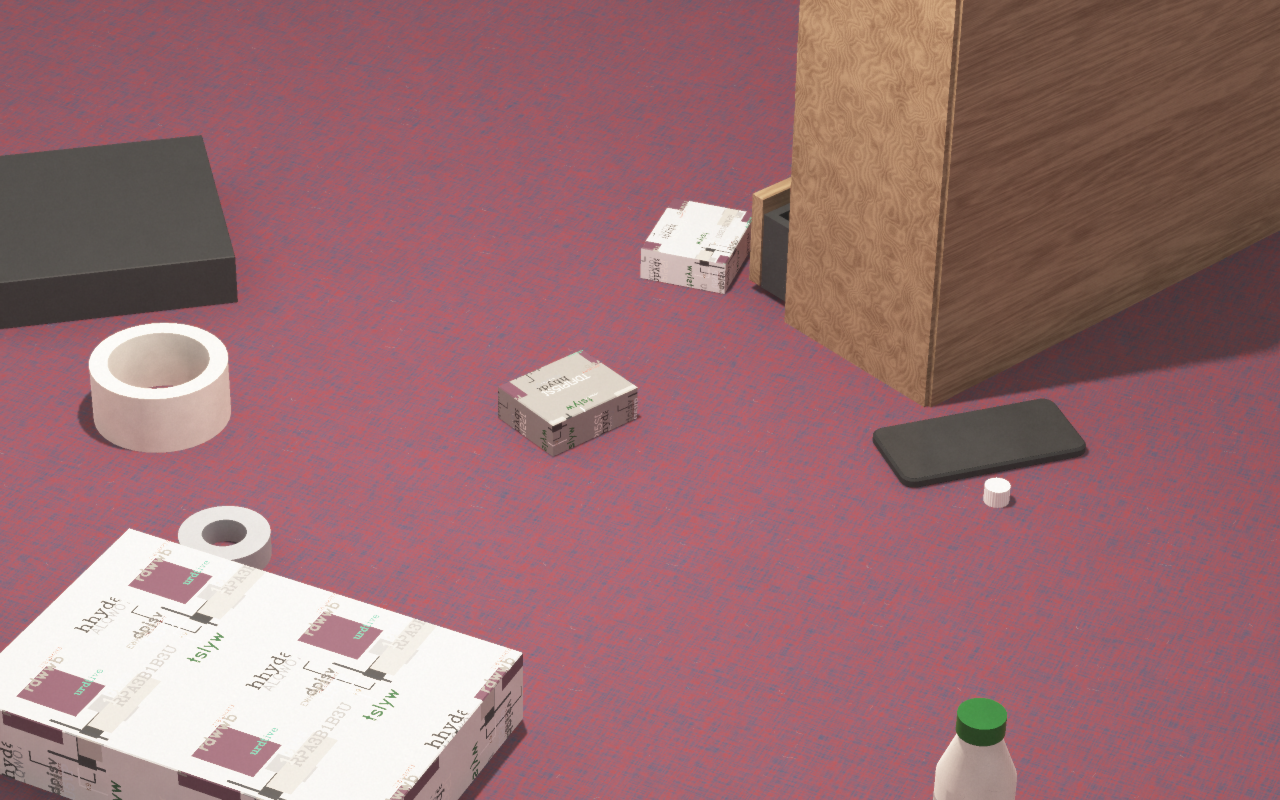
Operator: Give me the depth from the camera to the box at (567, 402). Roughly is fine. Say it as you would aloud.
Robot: two hundred fifty centimetres
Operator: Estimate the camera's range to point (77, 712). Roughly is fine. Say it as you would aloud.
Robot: two hundred fifteen centimetres
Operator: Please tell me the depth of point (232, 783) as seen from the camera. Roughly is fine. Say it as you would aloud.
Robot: two hundred nine centimetres
